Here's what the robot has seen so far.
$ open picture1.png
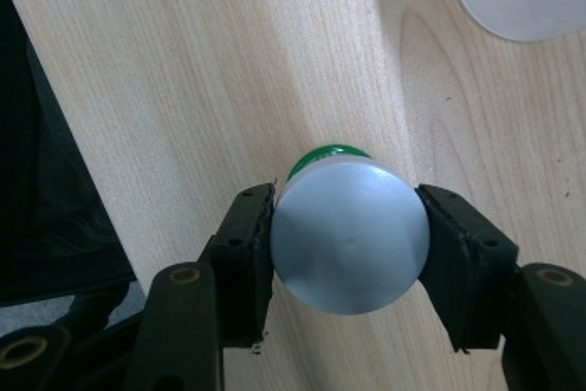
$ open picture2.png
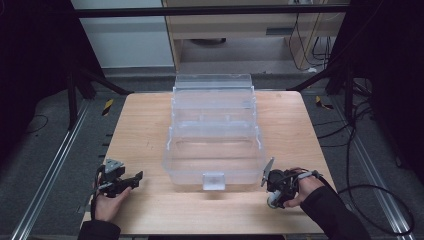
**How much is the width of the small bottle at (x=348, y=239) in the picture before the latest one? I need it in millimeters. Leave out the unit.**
38

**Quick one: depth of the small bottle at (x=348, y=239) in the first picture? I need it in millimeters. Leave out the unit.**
84

